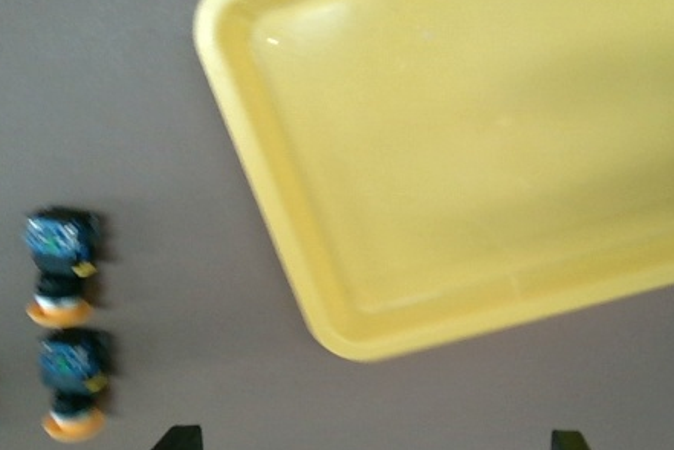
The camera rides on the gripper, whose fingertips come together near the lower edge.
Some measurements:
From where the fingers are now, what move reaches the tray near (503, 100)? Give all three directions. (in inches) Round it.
3 inches right, 5 inches up, 9 inches forward
